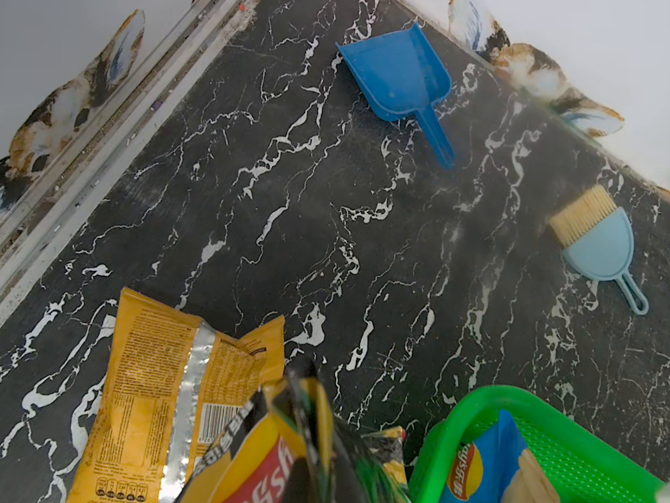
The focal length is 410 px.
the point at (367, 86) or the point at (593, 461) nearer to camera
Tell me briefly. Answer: Closer: the point at (593, 461)
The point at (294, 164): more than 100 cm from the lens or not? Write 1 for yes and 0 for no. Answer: 0
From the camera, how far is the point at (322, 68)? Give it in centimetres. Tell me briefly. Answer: Depth: 48.8 cm.
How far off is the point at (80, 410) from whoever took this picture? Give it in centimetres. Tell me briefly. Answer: Roughly 33.9 cm.
